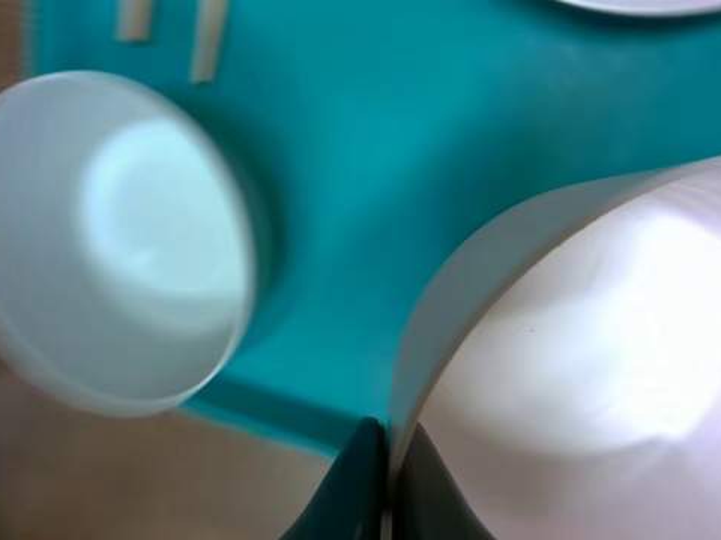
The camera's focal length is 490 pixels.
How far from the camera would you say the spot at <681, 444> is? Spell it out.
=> Thirteen centimetres
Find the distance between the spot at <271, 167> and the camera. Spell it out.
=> Twenty-one centimetres
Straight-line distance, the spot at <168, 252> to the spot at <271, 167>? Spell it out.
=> Six centimetres
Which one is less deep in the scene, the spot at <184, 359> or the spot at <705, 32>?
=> The spot at <705, 32>
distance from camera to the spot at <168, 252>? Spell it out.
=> Twenty-two centimetres
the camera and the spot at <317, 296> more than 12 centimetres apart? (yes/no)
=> Yes
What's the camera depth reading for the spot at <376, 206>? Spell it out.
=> Twenty centimetres
